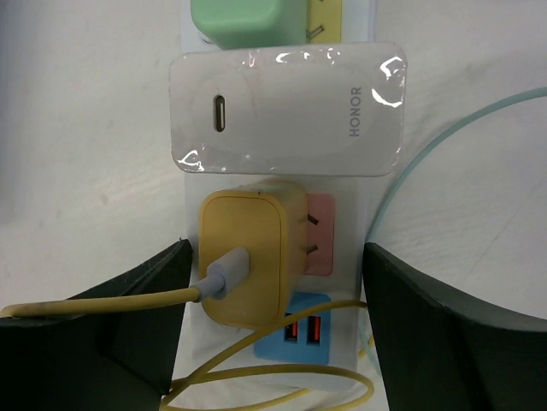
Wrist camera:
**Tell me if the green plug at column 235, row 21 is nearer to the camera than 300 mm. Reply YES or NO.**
YES

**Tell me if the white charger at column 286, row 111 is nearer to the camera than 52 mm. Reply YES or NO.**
NO

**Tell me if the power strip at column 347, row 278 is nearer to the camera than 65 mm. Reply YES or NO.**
NO

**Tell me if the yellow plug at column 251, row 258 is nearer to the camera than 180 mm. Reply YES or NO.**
YES

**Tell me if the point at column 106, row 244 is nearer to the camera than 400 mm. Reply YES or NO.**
YES

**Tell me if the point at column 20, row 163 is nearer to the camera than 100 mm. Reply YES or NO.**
NO

